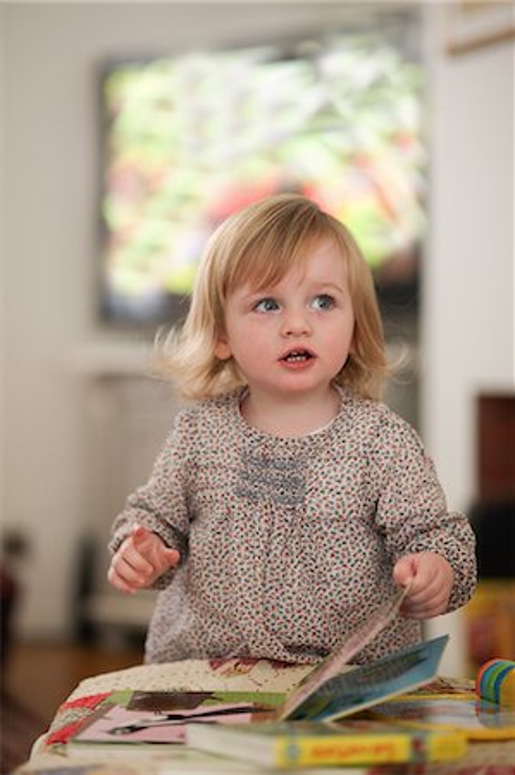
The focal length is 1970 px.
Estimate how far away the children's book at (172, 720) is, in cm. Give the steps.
Endpoints: (87, 716), (267, 715)
True size ≈ 13.2 cm
Apparent size = √((267 − 87)² + (716 − 715)²) = 180 px
Distance = focal length × true size / apparent size = 1970 × 13.2 / 180 = 144.5 cm
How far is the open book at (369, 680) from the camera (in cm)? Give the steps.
Endpoints: (278, 711), (405, 599)
True size ≈ 11.8 cm
Apparent size = √((405 − 278)² + (711 − 599)²) = 169 px
Distance = focal length × true size / apparent size = 1970 × 11.8 / 169 = 137.6 cm
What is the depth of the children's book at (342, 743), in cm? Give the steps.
Endpoints: (187, 746), (466, 746)
True size ≈ 18.2 cm
Apparent size = 466 − 187 = 279 px
Distance = focal length × true size / apparent size = 1970 × 18.2 / 279 = 128.5 cm
